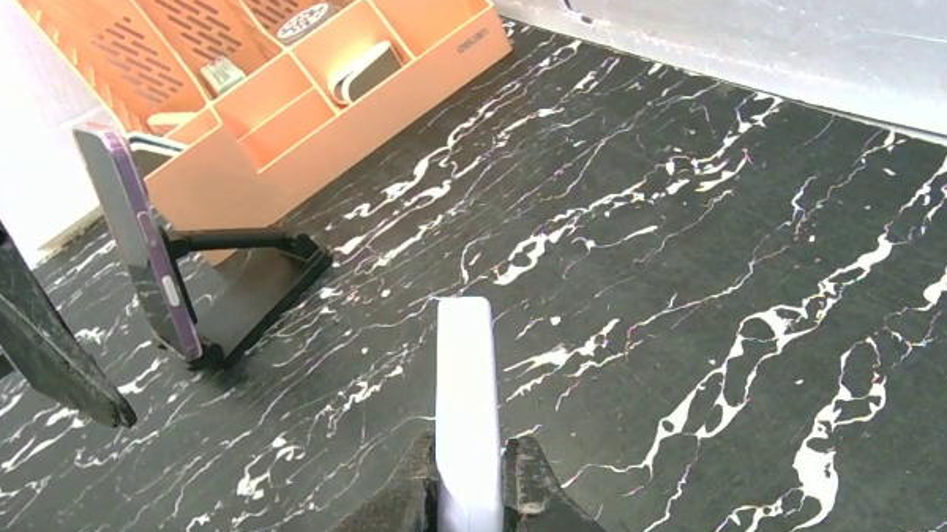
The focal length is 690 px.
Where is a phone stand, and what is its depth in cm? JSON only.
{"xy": [275, 266], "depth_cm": 52.4}
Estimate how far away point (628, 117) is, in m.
0.464
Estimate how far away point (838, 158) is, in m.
0.357
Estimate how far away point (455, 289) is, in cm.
42.2
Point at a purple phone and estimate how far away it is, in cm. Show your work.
Position in the image: (117, 180)
Edge pixels: (94, 127), (188, 360)
Size in the image = √((188 − 94)² + (360 − 127)²) = 251 px
True size ≈ 15.0 cm
Depth = focal length × true size ÷ size in the image = 690 × 15.0 ÷ 251 = 41.2 cm
